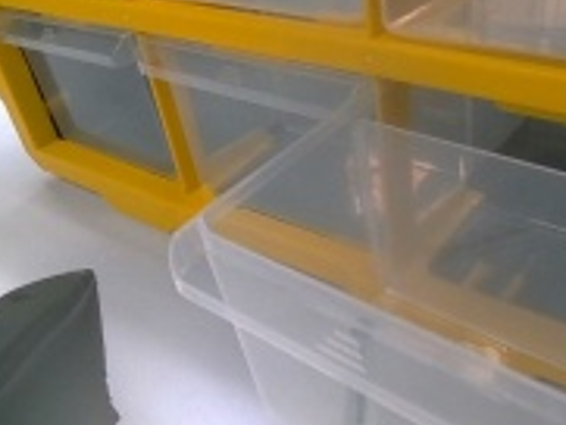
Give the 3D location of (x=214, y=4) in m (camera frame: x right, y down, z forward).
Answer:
(-0.025, -0.077, 0.262)

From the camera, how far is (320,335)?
142 mm

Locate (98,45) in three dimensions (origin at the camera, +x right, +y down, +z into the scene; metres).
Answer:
(-0.080, -0.073, 0.313)

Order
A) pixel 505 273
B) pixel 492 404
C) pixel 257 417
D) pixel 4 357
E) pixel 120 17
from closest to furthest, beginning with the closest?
pixel 4 357
pixel 492 404
pixel 505 273
pixel 257 417
pixel 120 17

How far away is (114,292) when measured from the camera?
327 mm

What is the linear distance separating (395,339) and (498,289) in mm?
96

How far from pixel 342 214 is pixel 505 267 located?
0.054m

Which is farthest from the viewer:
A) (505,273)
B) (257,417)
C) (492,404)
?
(257,417)

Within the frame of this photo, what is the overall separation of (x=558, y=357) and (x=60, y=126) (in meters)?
0.304

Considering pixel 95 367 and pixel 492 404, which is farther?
pixel 492 404

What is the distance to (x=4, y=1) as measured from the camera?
352 mm

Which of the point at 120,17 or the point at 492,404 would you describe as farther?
the point at 120,17

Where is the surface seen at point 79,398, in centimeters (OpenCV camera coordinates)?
(-2.5, 2.3, 8.6)

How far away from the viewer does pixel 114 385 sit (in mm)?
277

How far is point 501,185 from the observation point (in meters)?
0.186

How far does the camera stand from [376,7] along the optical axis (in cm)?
20.8

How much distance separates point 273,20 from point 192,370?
0.139 metres

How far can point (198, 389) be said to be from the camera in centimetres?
26.7

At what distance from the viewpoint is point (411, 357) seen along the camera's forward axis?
127mm

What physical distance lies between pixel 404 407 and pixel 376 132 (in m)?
0.101

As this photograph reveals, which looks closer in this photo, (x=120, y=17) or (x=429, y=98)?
(x=429, y=98)

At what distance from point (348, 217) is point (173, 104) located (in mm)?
124

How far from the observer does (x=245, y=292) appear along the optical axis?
0.158 m
